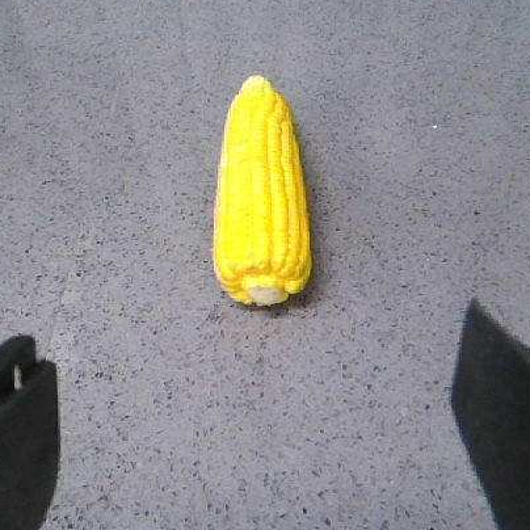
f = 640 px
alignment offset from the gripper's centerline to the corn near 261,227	right: 0.007m, down: 0.057m
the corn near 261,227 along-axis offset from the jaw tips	0.203m
